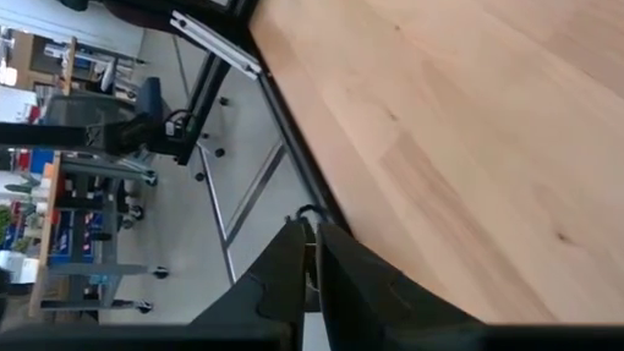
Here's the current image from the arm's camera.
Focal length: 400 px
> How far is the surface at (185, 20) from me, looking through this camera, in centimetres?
Approx. 54.4 centimetres.
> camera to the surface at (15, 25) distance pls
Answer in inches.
Approx. 159.2 inches.
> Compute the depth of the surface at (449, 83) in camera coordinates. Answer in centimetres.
Approx. 28.1 centimetres.
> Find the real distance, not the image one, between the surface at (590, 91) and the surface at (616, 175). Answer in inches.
Approx. 1.8 inches.
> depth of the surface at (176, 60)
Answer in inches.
Approx. 148.9 inches.
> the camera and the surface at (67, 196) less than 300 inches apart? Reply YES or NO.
YES.
